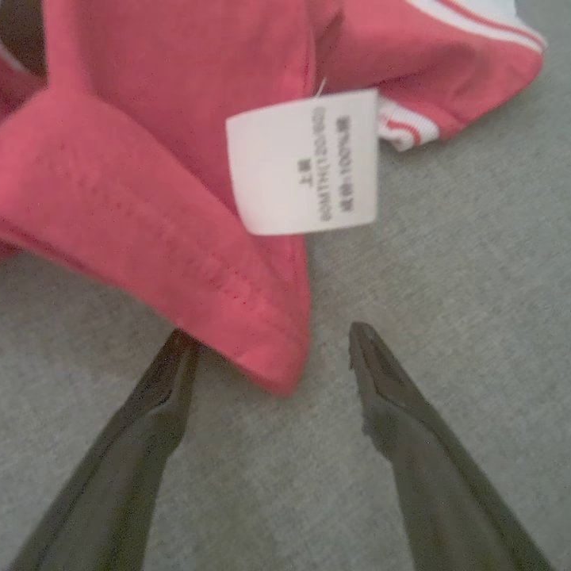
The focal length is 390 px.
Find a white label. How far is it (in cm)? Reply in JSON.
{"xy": [301, 141], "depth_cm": 7.7}
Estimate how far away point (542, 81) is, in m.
0.17
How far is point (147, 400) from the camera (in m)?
0.08
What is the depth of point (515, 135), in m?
0.16
